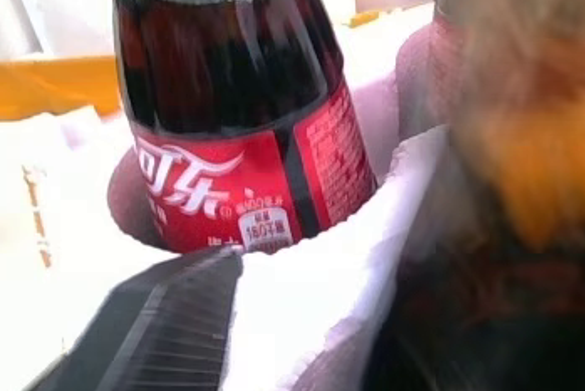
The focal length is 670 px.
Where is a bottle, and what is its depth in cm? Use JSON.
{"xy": [232, 62], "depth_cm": 12.8}
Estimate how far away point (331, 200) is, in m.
0.147
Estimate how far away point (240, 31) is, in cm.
12.7
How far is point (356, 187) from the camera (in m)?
0.154
